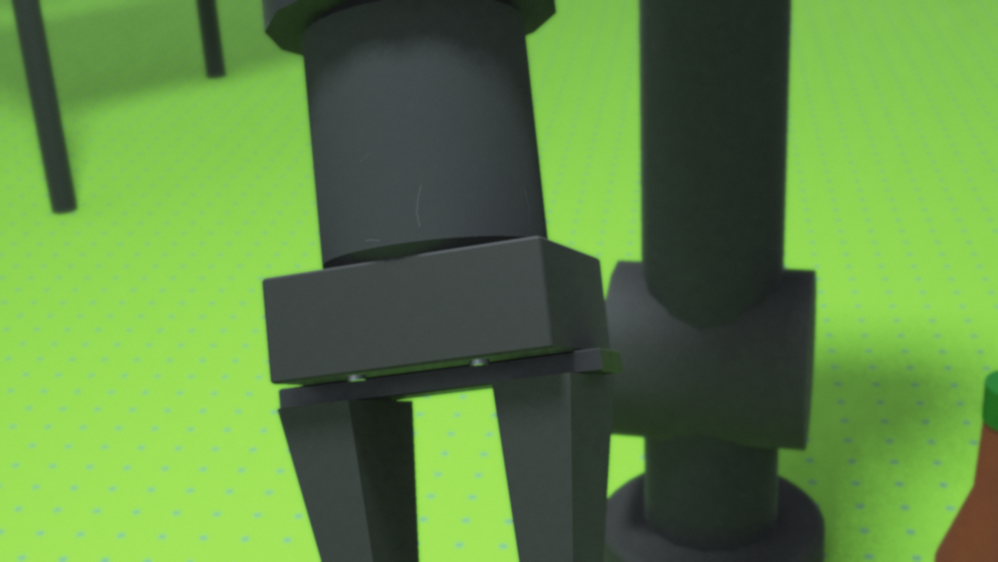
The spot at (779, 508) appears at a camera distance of 0.89 m.
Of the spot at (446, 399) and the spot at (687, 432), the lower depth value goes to the spot at (687, 432).
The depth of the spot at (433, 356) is 0.36 m.
